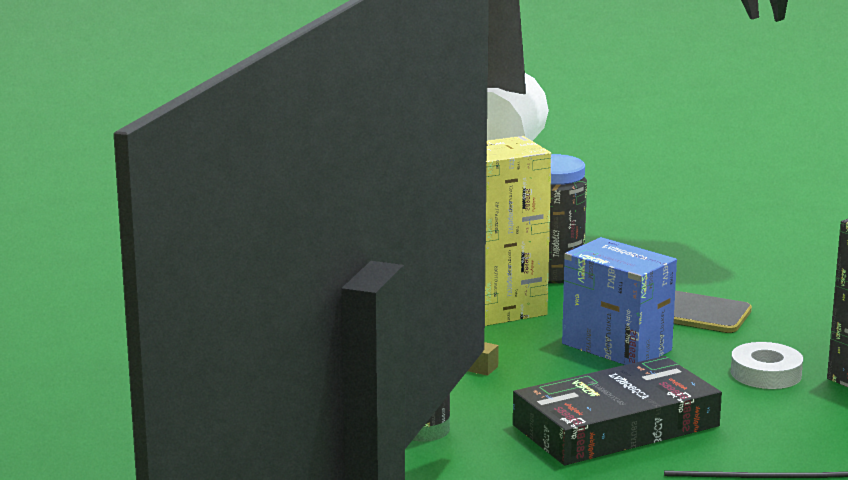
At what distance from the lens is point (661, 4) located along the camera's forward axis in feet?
10.65

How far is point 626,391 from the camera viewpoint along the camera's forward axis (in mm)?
1607

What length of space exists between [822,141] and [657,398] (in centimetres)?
96.3

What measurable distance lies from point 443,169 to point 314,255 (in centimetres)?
25.8

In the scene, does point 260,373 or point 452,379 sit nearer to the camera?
point 260,373

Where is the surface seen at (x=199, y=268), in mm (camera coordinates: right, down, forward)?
(-126, 16, 984)

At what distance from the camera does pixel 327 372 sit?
46.91 inches

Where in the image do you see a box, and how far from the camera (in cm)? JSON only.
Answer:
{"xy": [618, 301], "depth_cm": 173.2}

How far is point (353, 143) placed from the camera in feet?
3.90

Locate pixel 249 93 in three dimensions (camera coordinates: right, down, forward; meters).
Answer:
(-0.101, -0.085, 1.020)

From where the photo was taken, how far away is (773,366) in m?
1.70

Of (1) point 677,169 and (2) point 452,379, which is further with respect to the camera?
(1) point 677,169

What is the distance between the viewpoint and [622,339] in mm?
1741

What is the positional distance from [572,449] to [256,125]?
0.61 metres

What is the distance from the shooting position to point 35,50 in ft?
9.62

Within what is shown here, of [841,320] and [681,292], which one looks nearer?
[841,320]

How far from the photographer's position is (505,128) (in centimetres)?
200.2
